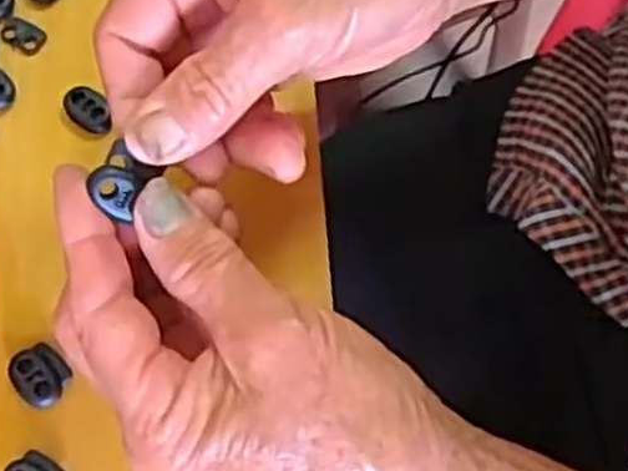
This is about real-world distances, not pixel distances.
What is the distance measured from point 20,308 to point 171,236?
0.310ft

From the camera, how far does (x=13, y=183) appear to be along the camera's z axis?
1.183 feet

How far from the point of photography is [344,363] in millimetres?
268

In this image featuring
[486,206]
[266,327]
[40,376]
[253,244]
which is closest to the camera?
[266,327]

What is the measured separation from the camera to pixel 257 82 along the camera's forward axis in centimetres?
27.8

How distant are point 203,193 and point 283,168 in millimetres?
27

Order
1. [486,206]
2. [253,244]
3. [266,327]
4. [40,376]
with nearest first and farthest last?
1. [266,327]
2. [40,376]
3. [253,244]
4. [486,206]

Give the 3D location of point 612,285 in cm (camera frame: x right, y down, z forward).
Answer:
(11.9, 2.0, 39.1)

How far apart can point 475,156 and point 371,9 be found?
7.32 inches

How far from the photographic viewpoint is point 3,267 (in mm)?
349

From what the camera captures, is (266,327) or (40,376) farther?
(40,376)

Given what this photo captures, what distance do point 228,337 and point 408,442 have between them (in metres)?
0.058

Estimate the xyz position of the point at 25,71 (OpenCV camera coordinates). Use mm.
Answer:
(-116, -66, 377)

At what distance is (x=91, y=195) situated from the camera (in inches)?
11.13

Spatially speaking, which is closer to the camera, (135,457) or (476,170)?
(135,457)

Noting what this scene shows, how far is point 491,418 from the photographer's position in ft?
1.294

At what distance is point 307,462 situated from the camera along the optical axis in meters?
0.264

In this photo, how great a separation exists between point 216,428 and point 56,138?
0.158 meters

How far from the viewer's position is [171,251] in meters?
0.281

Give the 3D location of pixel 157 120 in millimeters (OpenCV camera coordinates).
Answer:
(-47, -34, 281)

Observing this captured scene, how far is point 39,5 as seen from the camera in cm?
38.8

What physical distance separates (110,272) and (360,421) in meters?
0.084

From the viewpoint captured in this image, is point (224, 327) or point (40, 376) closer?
point (224, 327)
